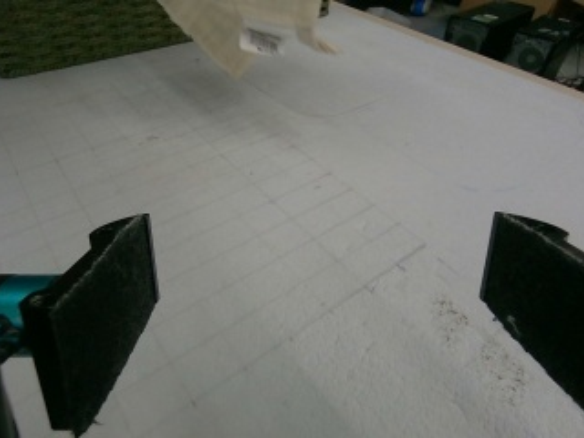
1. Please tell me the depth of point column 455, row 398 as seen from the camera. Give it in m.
0.159 m.
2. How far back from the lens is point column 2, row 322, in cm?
7.0 cm.
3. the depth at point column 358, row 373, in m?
0.165 m.
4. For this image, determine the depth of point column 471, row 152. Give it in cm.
29.1 cm.
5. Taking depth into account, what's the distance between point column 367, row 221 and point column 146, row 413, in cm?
14.9 cm.
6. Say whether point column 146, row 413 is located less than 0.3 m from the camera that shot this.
Yes.
